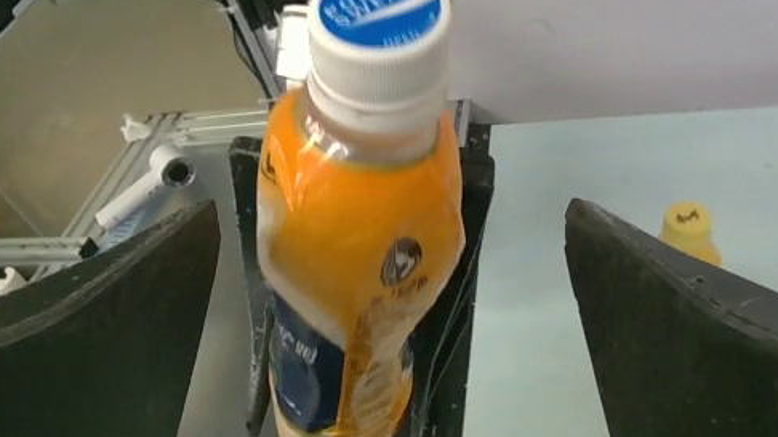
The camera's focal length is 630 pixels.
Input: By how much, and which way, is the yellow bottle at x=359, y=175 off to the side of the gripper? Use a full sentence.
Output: The arm's lateral step to align the jaws with the yellow bottle at x=359, y=175 is 0.3 inches to the left.
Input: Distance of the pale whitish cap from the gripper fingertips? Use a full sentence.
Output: From the end effector fingertips to the pale whitish cap it is 1.9 inches.
